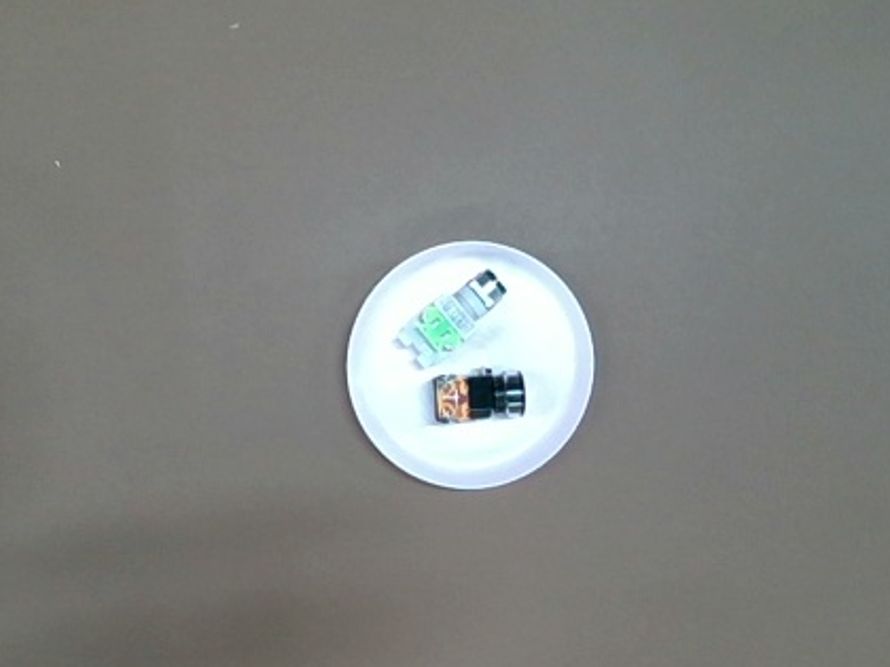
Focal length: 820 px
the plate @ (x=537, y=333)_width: 182 mm
